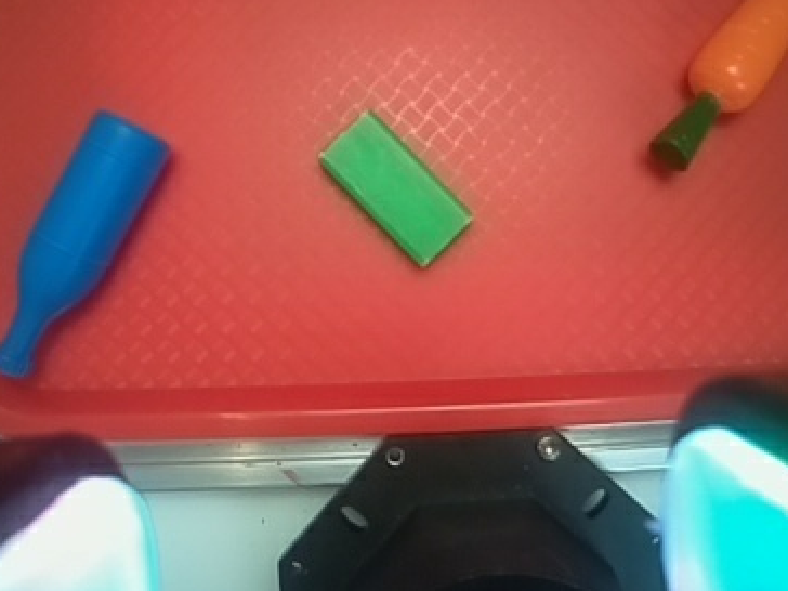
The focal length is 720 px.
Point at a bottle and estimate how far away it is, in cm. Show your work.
Pixel: (83, 239)
Edges: (2, 374), (137, 127)
Size in pixels = sqrt((137 - 2)^2 + (374 - 127)^2) = 281 px
Actual size ≈ 11.2 cm
Depth = focal length * actual size / size in pixels = 720 * 11.2 / 281 = 28.7 cm
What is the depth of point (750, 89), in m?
0.288
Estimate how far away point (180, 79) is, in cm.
29.5
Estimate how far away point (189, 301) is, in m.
0.288
